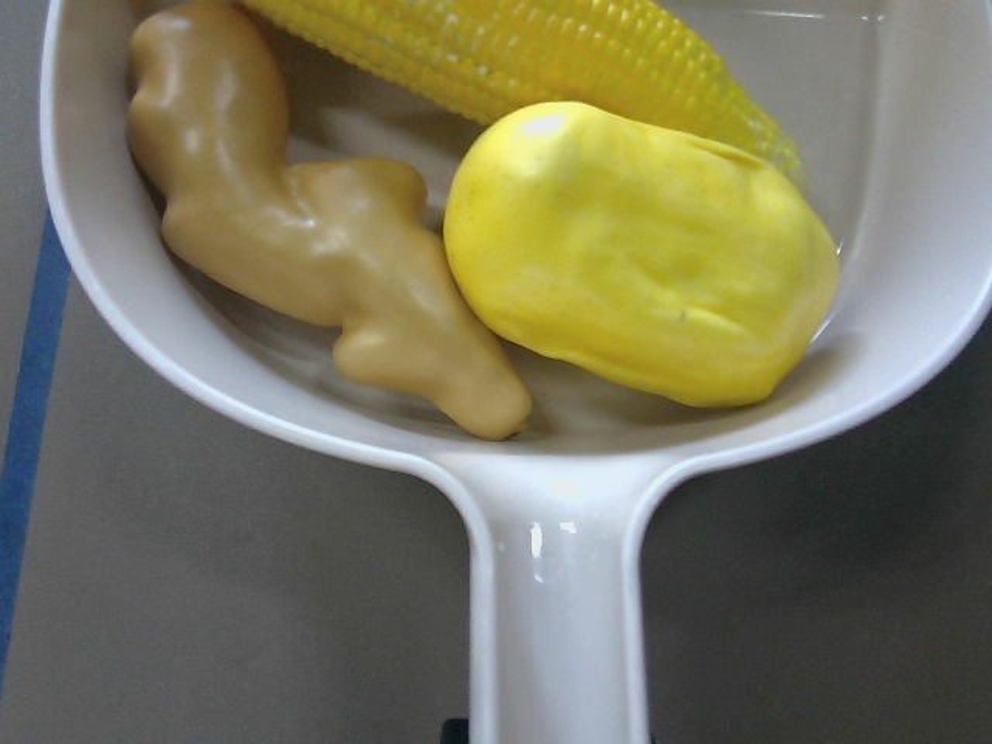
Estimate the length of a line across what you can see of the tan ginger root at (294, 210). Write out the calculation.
Actual size ≈ 12.5 cm
Endpoints: (132, 61), (523, 421)
Apparent size = √((523 - 132)² + (421 - 61)²) = 531 px
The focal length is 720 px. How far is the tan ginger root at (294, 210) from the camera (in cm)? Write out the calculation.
Depth = focal length · actual size / apparent size = 720 · 12.5 / 531 = 16.9 cm
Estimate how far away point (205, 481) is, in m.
0.204
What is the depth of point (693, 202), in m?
0.149
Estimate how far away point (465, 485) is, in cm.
13.6
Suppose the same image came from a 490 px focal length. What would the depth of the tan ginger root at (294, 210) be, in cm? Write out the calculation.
Depth = focal length · actual size / apparent size = 490 · 12.5 / 531 = 11.5 cm
